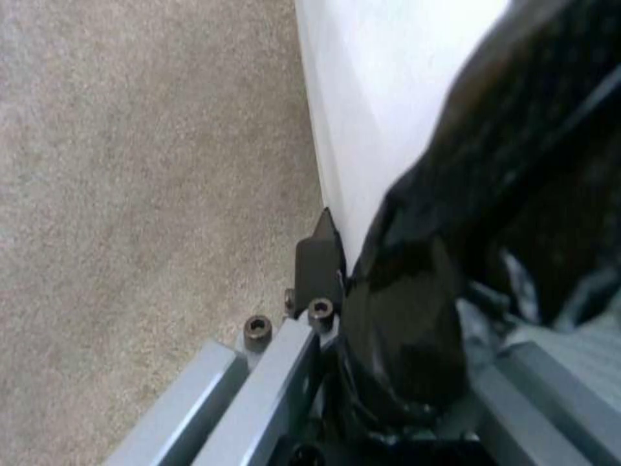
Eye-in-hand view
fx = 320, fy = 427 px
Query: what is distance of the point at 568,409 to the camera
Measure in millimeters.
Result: about 68 mm
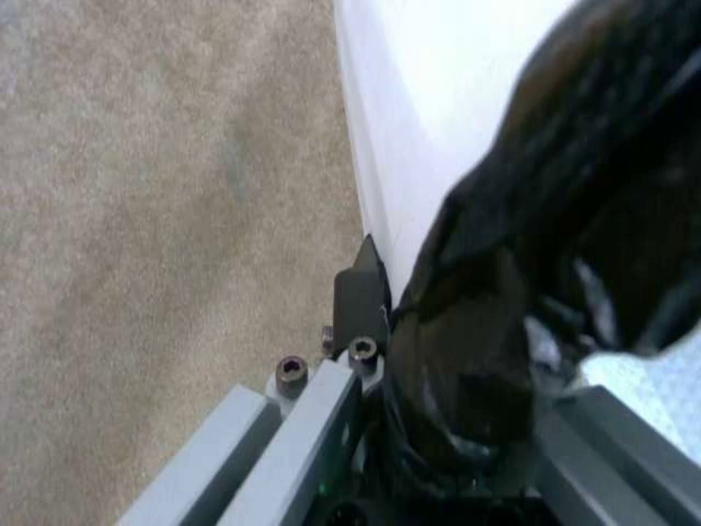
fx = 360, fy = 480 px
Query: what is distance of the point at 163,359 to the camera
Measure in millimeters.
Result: about 355 mm
